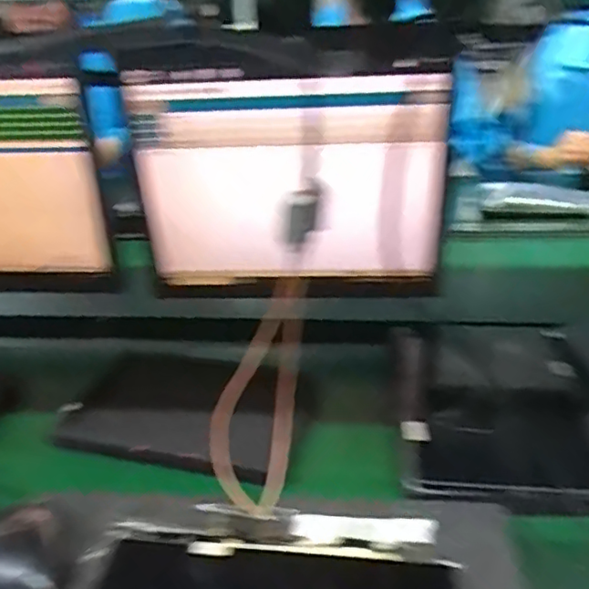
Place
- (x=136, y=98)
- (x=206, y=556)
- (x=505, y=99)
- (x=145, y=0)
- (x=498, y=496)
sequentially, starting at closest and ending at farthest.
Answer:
(x=145, y=0) → (x=206, y=556) → (x=498, y=496) → (x=136, y=98) → (x=505, y=99)

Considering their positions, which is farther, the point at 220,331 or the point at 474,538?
the point at 220,331

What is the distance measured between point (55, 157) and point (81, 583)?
19.46 inches

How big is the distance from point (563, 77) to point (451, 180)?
1.067 feet

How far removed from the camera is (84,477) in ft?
1.804

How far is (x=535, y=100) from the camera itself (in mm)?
1335

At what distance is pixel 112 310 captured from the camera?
0.777m

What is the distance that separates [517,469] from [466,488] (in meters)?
0.052

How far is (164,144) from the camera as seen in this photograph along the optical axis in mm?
669

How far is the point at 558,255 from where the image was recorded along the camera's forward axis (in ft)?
3.662

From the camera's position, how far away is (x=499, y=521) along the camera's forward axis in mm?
469

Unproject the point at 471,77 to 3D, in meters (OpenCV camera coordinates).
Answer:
(0.380, -0.466, 1.273)

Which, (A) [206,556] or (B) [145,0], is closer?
(B) [145,0]

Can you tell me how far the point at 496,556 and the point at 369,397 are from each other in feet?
0.878

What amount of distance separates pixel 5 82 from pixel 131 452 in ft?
1.325

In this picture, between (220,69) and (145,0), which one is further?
(220,69)

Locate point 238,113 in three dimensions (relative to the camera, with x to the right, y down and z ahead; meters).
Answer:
(-0.063, -0.202, 0.663)

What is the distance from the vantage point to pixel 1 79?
2.044 ft

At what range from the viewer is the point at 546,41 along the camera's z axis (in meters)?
1.267

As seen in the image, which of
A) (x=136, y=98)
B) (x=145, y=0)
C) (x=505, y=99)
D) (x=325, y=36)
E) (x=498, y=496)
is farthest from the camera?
(x=505, y=99)

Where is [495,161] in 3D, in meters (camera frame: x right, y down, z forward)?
(0.479, -0.316, 1.413)

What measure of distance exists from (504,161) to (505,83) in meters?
0.190

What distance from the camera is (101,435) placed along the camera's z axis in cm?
59.4
